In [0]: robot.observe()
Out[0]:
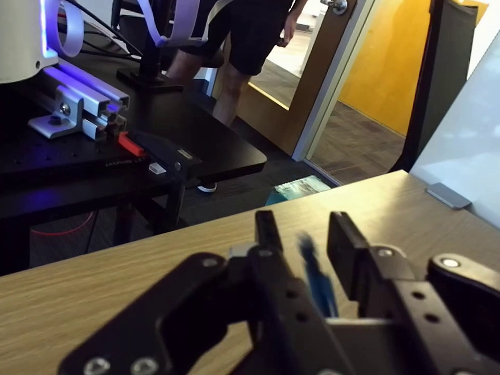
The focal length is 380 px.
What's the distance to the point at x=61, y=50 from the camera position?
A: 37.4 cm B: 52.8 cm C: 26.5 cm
B
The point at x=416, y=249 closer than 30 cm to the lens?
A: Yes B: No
B
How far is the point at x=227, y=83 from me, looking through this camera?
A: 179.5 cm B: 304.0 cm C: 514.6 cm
A
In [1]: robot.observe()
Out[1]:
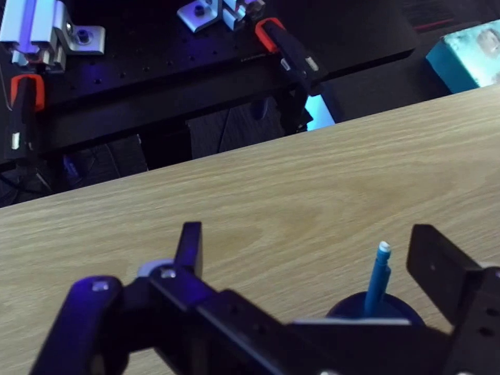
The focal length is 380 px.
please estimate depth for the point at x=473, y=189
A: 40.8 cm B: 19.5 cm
A
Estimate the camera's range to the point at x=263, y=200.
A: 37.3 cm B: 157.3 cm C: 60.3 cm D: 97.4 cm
A
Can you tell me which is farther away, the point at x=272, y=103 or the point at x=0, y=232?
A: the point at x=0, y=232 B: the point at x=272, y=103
B
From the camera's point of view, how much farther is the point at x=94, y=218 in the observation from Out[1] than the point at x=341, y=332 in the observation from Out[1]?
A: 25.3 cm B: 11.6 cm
A
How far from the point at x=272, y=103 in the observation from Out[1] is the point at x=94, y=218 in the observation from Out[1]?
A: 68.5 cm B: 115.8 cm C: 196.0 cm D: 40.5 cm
D
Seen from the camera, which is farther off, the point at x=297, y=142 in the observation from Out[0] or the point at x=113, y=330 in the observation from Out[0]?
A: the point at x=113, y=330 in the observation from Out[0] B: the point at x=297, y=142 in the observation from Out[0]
B
